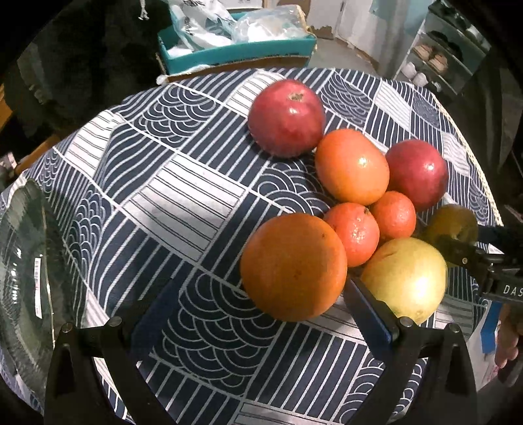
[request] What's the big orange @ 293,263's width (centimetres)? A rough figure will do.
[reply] 6
